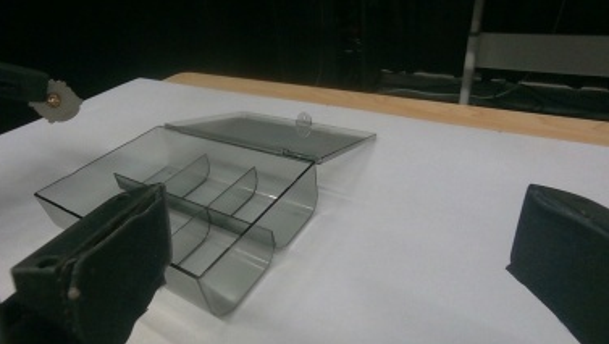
[request] Please compare the surface at (x=588, y=154) and the surface at (x=406, y=118) and say which is nearer to the camera.
[reply] The surface at (x=588, y=154).
[request] Which is the more faraway one, the surface at (x=603, y=4) or the surface at (x=34, y=314)?
[reply] The surface at (x=603, y=4).
[request] Tell me if the surface at (x=485, y=79) is beyond 300 centimetres from the camera. (yes/no)
[reply] No.
[request] Camera-to-surface at (x=97, y=75) range in cm?
[reply] 89.4 centimetres.
[request] distance camera the surface at (x=512, y=105)
In cm, please.
[reply] 171.1 centimetres.
[request] What is the true 3D distance from the surface at (x=406, y=118) to the surface at (x=485, y=79) in cm?
[reply] 187.8 centimetres.
[request] What's the spatial distance between the surface at (x=603, y=4) and the surface at (x=512, y=105) in cm?
[reply] 50.2 centimetres.
